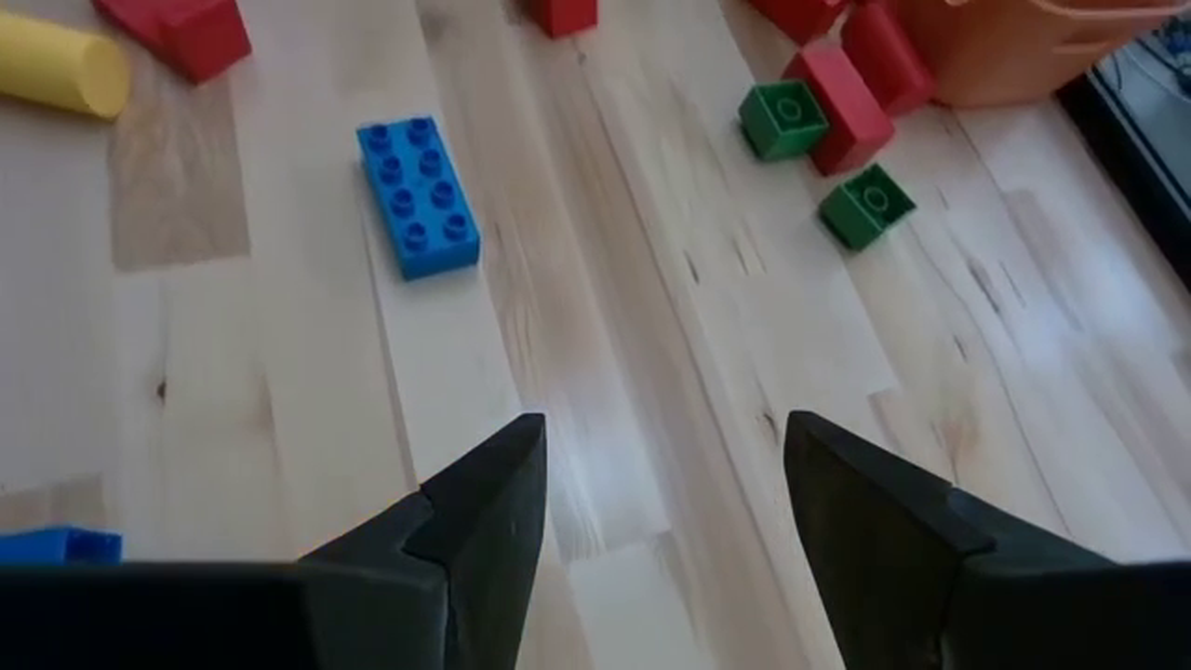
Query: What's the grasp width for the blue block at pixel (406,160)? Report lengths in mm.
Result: about 33 mm
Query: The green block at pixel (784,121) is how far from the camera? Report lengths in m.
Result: about 0.304 m
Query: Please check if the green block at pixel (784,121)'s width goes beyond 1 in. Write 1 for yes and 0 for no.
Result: 1
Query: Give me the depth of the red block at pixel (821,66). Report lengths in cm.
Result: about 31.1 cm
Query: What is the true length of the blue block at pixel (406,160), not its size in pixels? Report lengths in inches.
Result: about 2.6 in
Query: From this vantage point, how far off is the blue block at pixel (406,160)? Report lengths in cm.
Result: about 24.5 cm
